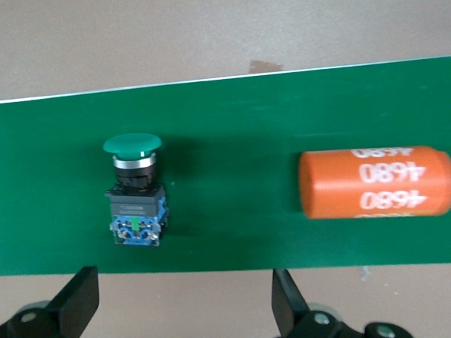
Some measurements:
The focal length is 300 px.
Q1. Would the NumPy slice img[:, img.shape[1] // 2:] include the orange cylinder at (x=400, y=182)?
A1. Yes.

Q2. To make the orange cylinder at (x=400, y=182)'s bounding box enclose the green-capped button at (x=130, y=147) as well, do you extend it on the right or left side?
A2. Left.

